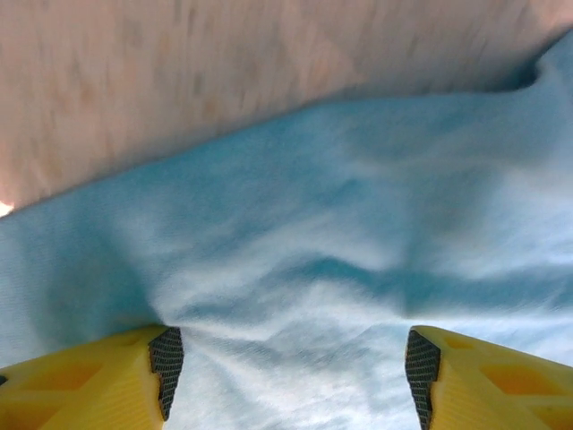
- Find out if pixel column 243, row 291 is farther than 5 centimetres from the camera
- yes
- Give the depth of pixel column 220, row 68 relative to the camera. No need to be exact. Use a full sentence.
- Pixel column 220, row 68 has a depth from the camera of 7 centimetres.
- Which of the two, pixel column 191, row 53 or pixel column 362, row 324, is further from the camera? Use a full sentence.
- Between pixel column 191, row 53 and pixel column 362, row 324, the more distant from the lens is pixel column 362, row 324.
